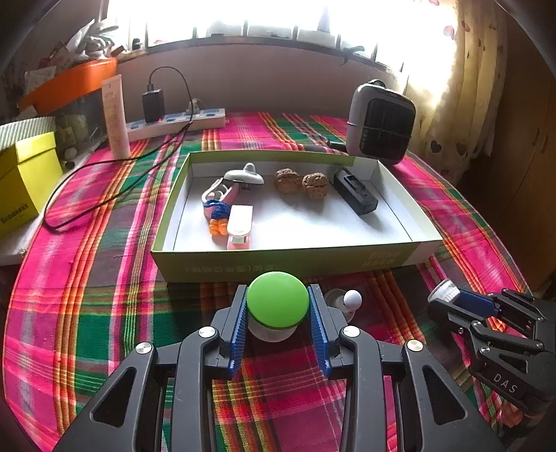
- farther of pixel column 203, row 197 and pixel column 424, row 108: pixel column 424, row 108
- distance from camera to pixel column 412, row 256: 17 cm
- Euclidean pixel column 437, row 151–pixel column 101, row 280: 94 cm
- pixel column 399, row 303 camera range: 15 cm
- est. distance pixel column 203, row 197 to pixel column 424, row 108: 81 cm
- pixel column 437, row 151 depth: 59 cm
